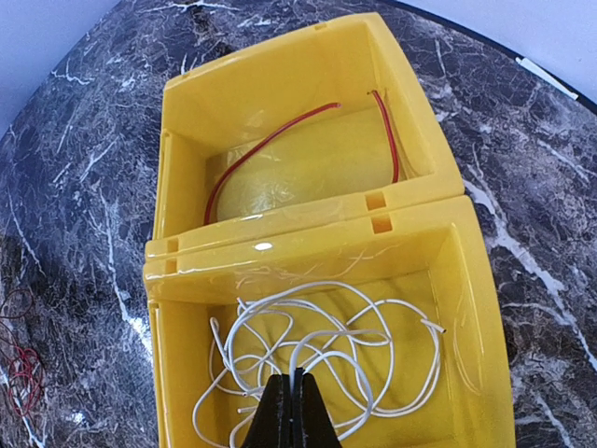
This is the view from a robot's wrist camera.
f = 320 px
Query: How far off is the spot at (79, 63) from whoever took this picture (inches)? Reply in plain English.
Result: In camera coordinates, the spot at (79, 63) has a depth of 18.2 inches.
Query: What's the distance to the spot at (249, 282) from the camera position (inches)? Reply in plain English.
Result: From where the picture was taken, the spot at (249, 282) is about 5.7 inches away.
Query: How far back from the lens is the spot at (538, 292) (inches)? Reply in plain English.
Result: The distance from the camera to the spot at (538, 292) comes out to 5.7 inches.
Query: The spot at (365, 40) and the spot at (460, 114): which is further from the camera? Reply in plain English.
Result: Of the spot at (365, 40) and the spot at (460, 114), the one with the larger depth is the spot at (460, 114).
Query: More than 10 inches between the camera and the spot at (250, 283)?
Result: No.
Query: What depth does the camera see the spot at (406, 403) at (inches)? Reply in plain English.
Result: The range from the camera to the spot at (406, 403) is 5.8 inches.
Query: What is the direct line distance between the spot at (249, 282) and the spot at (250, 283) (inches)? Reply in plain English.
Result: Going straight from the spot at (249, 282) to the spot at (250, 283) covers 0.1 inches.
